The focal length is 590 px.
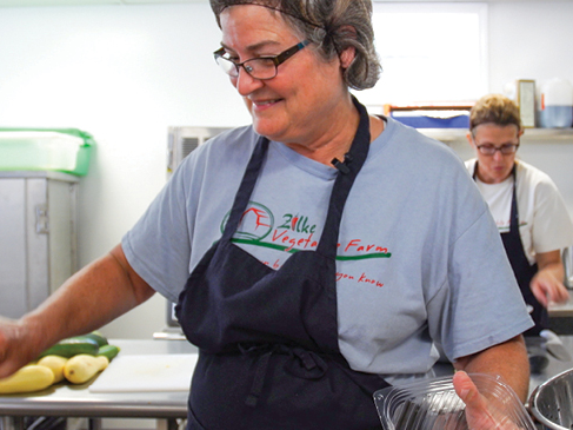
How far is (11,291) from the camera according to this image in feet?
10.5

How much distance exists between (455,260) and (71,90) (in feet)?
10.8

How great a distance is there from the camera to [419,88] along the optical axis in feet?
11.7

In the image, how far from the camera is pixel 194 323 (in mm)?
1036

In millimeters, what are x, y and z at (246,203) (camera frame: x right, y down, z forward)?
(-69, -21, 1045)

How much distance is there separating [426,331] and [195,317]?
0.40 m

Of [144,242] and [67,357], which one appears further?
[67,357]

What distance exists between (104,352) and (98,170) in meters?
1.95

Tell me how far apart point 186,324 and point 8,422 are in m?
0.94

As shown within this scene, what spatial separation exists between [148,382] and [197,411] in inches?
27.1

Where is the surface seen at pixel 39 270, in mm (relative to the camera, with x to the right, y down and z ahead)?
(-1294, 291, 3213)

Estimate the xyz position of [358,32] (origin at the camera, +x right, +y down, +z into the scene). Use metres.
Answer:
(0.13, -0.32, 1.02)

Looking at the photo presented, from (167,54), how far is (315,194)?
114 inches

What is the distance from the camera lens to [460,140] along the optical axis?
11.3 feet

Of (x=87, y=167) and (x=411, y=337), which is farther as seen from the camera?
(x=87, y=167)

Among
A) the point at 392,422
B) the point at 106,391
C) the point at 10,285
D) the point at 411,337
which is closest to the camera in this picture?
the point at 392,422

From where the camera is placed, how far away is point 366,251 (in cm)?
95

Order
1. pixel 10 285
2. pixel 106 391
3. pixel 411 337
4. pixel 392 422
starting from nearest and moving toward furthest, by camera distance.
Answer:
1. pixel 392 422
2. pixel 411 337
3. pixel 106 391
4. pixel 10 285

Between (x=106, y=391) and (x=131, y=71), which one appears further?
(x=131, y=71)

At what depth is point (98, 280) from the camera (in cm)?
113

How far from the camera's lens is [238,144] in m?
1.14

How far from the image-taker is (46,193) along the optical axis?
3170 mm

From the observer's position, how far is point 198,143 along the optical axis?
3.34 metres
